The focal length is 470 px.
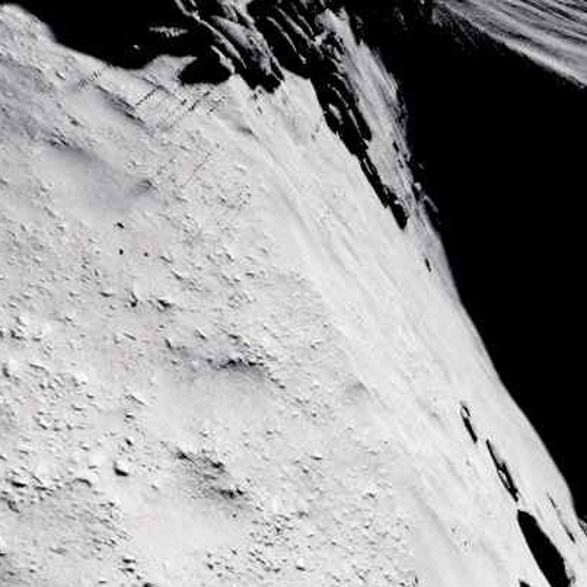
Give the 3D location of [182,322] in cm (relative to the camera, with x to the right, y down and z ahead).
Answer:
(-92, 23, 415)

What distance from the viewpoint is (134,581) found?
271 cm

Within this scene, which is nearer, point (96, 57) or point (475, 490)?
point (96, 57)

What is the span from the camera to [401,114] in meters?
24.1

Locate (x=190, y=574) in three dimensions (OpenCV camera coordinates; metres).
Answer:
(-0.57, 1.60, 2.92)

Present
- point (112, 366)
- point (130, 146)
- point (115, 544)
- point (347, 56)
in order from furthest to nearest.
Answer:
1. point (347, 56)
2. point (130, 146)
3. point (112, 366)
4. point (115, 544)

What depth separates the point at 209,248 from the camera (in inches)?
193

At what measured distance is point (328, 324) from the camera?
5.39 m

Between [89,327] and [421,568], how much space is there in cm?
341

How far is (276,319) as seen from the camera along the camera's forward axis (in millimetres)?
4890

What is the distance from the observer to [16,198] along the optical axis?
3877mm

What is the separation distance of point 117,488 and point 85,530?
0.95 feet

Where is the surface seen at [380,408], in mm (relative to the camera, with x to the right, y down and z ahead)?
(1009, 1271, 5287)

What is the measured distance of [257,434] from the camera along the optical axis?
395 cm

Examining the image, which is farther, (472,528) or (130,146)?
(472,528)

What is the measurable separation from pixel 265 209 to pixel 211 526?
3807 mm

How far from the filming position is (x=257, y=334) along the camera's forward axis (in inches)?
181

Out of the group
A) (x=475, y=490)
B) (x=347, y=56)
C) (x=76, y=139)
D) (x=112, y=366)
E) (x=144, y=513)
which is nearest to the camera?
(x=144, y=513)

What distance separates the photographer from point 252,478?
369cm

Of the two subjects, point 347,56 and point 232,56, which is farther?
point 347,56

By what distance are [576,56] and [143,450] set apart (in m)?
91.0

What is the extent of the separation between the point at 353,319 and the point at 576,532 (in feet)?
60.1

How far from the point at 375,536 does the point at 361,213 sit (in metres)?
8.63
